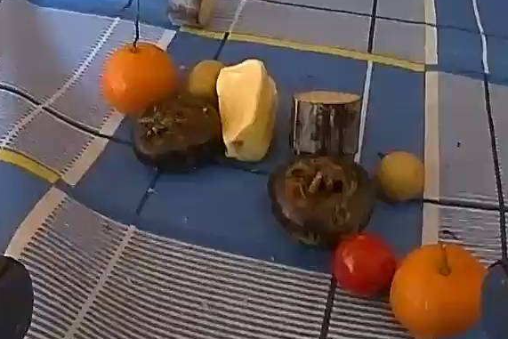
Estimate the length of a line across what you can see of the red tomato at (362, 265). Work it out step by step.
Physical span ≈ 2.6 cm
Endpoints: (354, 294), (372, 234)
Apparent span = √((372 - 354)² + (294 - 234)²) = 63 px
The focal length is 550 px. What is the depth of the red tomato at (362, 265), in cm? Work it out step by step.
Depth = focal length · physical span / apparent span = 550 · 2.6 / 63 = 22.7 cm
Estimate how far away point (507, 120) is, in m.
0.30
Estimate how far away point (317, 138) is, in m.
0.26
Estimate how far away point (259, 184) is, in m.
0.27
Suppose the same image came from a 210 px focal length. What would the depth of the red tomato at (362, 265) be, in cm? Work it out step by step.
Depth = focal length · physical span / apparent span = 210 · 2.6 / 63 = 8.7 cm
